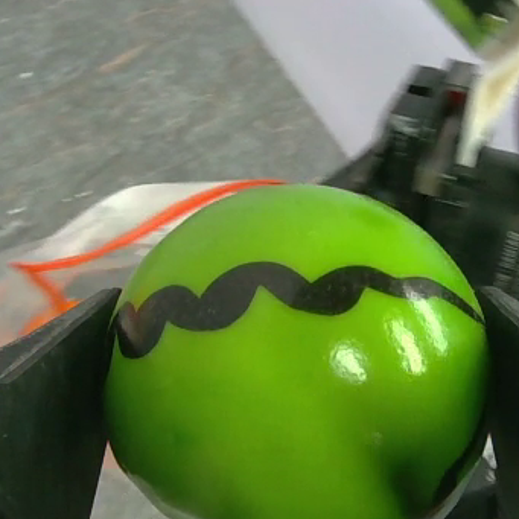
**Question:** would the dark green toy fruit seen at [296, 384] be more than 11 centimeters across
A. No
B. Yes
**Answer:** A. No

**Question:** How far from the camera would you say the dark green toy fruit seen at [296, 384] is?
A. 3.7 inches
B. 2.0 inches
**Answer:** A. 3.7 inches

